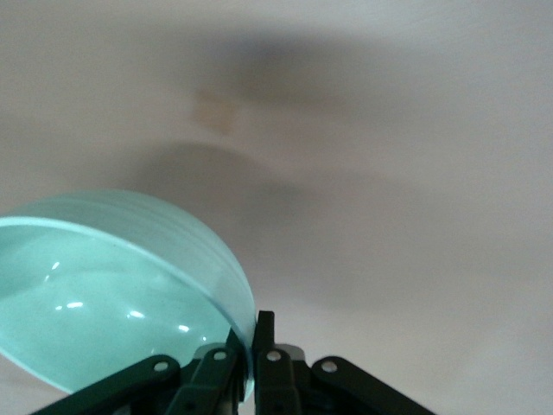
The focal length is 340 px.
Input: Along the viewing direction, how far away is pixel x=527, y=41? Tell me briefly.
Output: Somewhere near 186 mm.
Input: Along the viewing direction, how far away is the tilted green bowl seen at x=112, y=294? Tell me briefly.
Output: Somewhere near 186 mm.
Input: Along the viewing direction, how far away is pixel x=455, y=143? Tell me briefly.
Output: Somewhere near 218 mm.
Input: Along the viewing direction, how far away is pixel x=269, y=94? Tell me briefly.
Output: Somewhere near 215 mm.
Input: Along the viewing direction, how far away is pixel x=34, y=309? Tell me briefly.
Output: Somewhere near 165 mm.
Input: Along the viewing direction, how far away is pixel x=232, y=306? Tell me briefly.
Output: Somewhere near 123 mm.
